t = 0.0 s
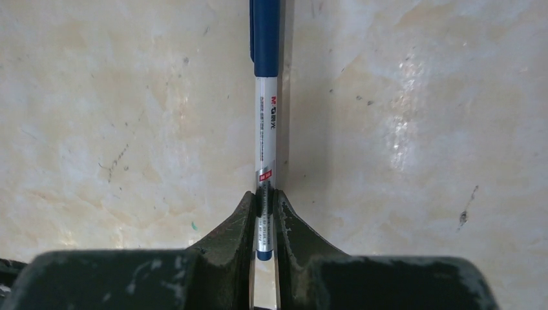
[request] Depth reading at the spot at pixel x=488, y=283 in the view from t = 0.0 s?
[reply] The depth is 150 mm.
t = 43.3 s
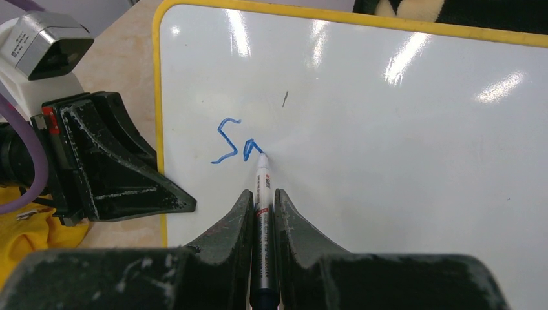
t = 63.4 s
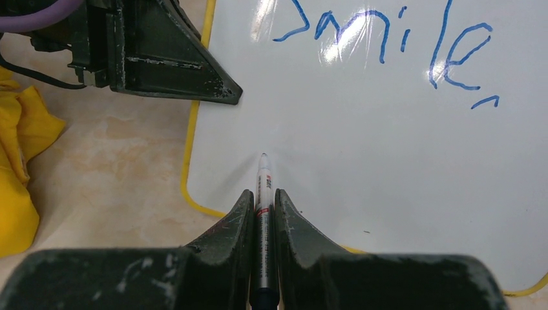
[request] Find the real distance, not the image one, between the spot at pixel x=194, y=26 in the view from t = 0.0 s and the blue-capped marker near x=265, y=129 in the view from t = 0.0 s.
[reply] It comes to 60 mm.
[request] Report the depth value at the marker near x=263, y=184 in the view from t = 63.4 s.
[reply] About 158 mm.
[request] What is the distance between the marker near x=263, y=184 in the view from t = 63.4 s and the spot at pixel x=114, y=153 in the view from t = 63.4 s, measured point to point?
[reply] About 211 mm apart.
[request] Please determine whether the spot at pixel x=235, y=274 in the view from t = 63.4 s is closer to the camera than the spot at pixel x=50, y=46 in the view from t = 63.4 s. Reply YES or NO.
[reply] YES
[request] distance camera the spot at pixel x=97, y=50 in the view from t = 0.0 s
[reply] The depth is 147 mm.
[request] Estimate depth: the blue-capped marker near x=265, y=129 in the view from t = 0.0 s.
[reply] Around 132 mm.
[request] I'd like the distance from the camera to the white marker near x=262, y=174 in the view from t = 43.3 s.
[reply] Approximately 171 mm.
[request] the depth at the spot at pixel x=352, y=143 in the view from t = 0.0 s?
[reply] The camera is 137 mm from the spot at pixel x=352, y=143 in the view from t = 0.0 s.
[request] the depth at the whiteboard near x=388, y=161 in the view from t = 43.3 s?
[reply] Close to 187 mm.
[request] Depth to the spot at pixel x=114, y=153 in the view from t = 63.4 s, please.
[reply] It's about 291 mm away.
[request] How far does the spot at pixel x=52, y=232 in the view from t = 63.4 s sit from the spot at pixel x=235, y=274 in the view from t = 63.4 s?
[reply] I get 271 mm.
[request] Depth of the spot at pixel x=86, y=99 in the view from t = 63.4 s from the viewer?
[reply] Looks like 314 mm.
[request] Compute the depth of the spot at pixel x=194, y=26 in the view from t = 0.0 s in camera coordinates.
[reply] It's about 133 mm away.
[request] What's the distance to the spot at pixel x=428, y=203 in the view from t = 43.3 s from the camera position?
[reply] Around 189 mm.
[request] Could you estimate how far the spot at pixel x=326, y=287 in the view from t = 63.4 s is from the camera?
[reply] That's 38 mm.
